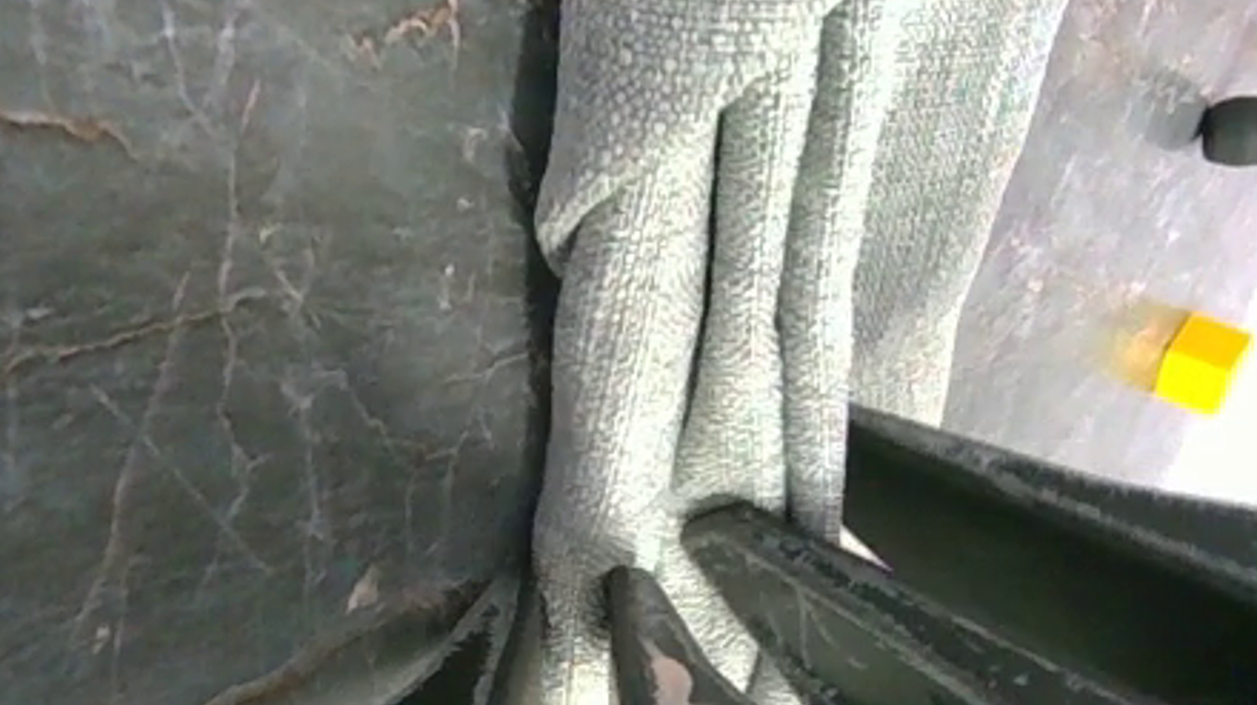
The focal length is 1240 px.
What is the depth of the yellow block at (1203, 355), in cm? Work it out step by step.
Real size ≈ 3.5 cm
Opposite edges: (1180, 404), (1219, 321)
Size in pixels = √((1219 - 1180)² + (404 - 321)²) = 92 px
Distance = focal length · real size / size in pixels = 1240 · 3.5 / 92 = 47.2 cm
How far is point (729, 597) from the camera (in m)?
0.149
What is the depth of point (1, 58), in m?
0.075
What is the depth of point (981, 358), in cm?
27.4
